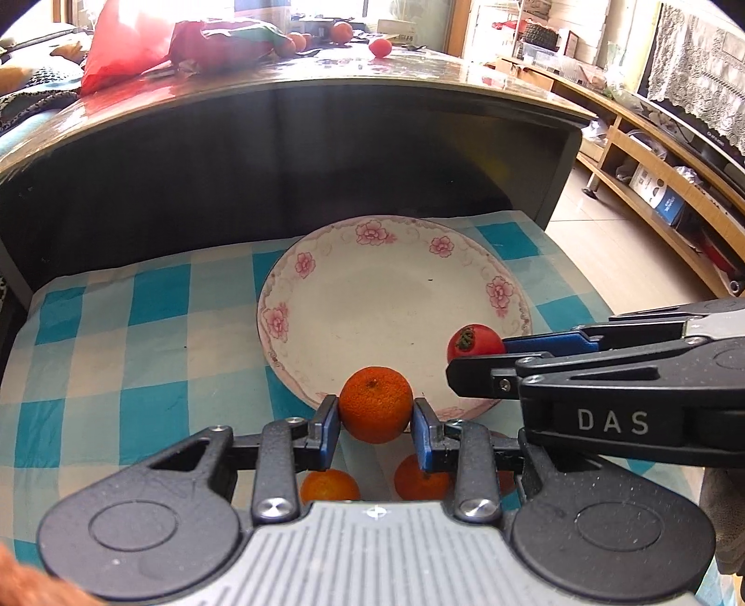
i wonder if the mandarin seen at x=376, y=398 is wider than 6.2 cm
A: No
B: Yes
A: No
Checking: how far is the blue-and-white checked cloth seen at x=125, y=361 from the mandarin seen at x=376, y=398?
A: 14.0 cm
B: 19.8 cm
B: 19.8 cm
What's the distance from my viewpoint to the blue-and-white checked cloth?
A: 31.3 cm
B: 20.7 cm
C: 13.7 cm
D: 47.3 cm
B: 20.7 cm
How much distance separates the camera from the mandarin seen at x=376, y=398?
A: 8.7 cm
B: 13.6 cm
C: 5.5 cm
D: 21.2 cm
B: 13.6 cm
